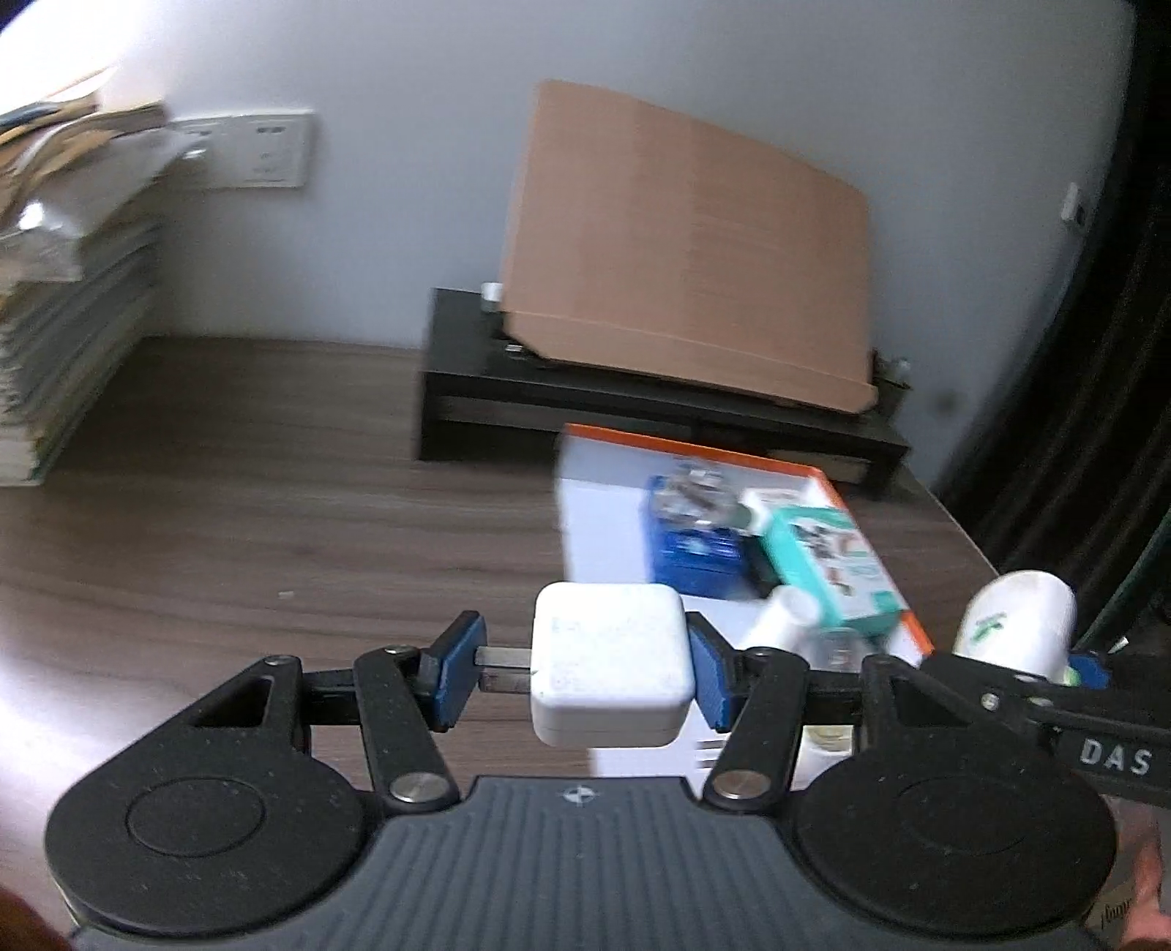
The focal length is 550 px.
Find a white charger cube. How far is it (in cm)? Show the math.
Position in the image: (612, 652)
Edges: (530, 664), (691, 664)
Apparent size = 691 - 530 = 161 px
True size ~ 3.9 cm
Distance = focal length * true size / apparent size = 550 * 3.9 / 161 = 13.3 cm
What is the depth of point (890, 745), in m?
0.063
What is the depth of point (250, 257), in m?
0.459
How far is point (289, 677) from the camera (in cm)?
8.5
